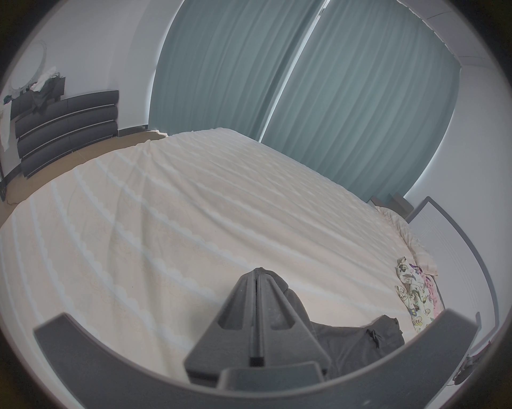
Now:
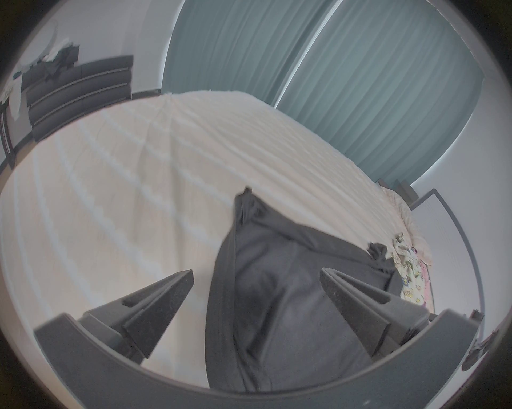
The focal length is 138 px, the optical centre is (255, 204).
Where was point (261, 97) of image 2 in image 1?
[246, 130]
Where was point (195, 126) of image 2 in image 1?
[170, 187]
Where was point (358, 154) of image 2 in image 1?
[348, 176]
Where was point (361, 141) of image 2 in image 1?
[349, 163]
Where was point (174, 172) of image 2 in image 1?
[147, 265]
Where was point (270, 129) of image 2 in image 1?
[256, 172]
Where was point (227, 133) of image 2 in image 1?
[207, 191]
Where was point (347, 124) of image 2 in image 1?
[334, 148]
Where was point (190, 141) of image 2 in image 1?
[164, 212]
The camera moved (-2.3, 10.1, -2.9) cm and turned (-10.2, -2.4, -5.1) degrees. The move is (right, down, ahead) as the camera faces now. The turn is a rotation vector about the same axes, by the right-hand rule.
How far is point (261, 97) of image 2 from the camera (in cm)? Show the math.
Same point in image 1: (246, 130)
Lens distortion: too large to triangulate
Depth ≈ 116.4 cm
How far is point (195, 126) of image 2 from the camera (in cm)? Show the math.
Same point in image 1: (170, 187)
Lens distortion: too large to triangulate
Depth ≈ 33.3 cm
